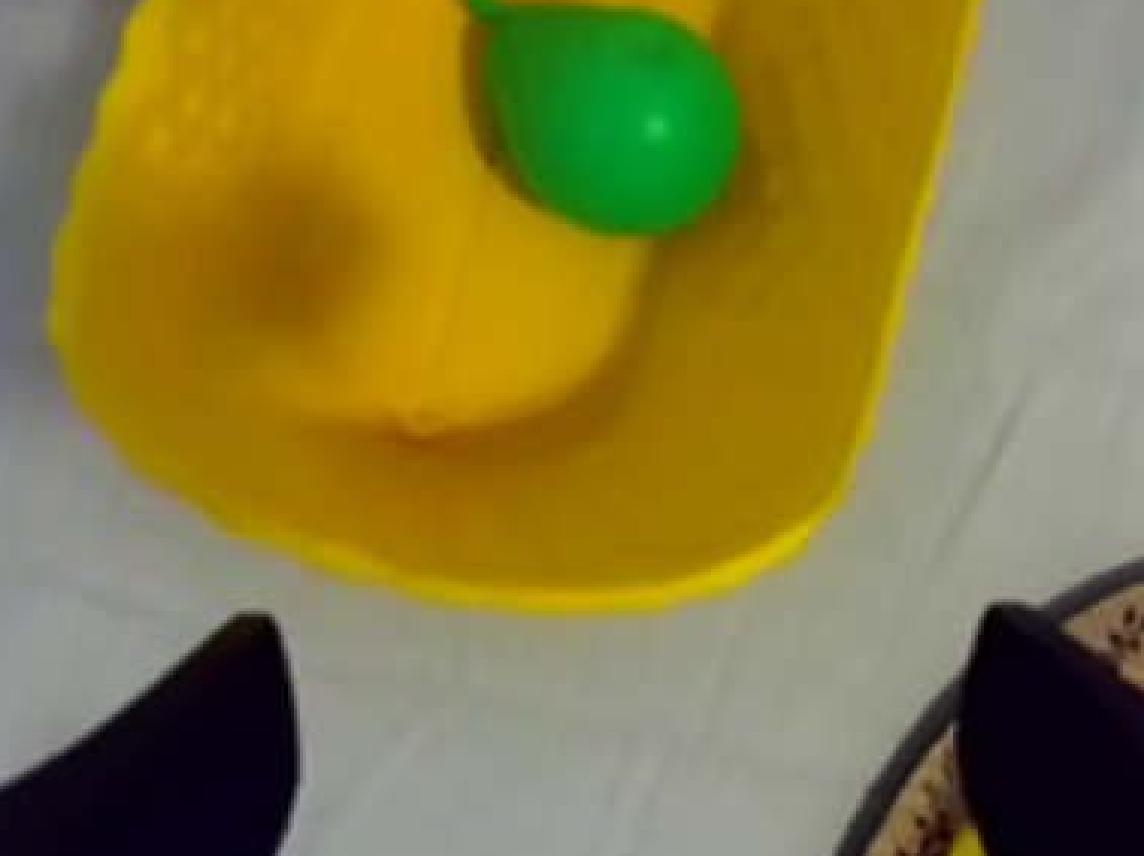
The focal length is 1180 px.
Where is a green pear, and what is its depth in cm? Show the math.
Location: (612, 113)
Edges: (582, 228), (609, 6)
Span in pixels = √((609 - 582)² + (228 - 6)²) = 224 px
Physical span ≈ 6.3 cm
Depth = focal length · physical span / span in pixels = 1180 · 6.3 / 224 = 33.2 cm
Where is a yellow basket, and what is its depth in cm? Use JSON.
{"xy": [779, 376], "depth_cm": 31.1}
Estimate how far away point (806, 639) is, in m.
0.40
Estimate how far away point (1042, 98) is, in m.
0.40
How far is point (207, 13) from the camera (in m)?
0.27
